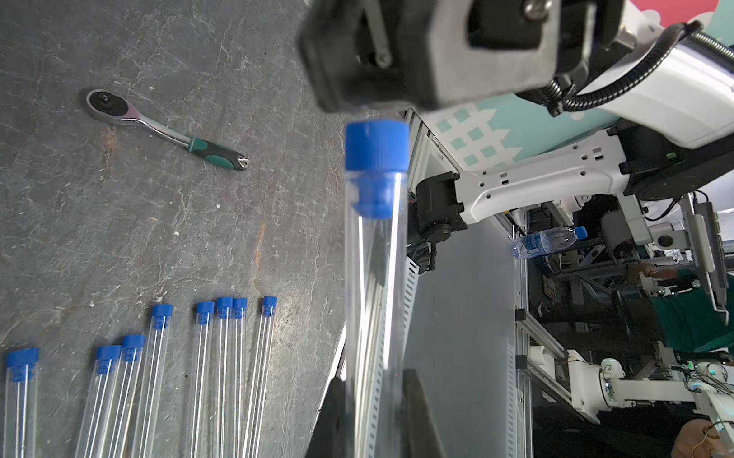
What's the camera depth reading for the spot at (585, 365)? 0.847 m
What's the camera depth reading for the spot at (572, 192)? 0.373 m
What's the camera depth reading for the spot at (155, 389)? 0.272 m
What's the camera depth reading for the spot at (507, 229)? 0.904 m
What's the camera depth reading for the spot at (306, 304)? 0.397 m
What's the camera depth reading for the spot at (610, 421)? 0.889 m
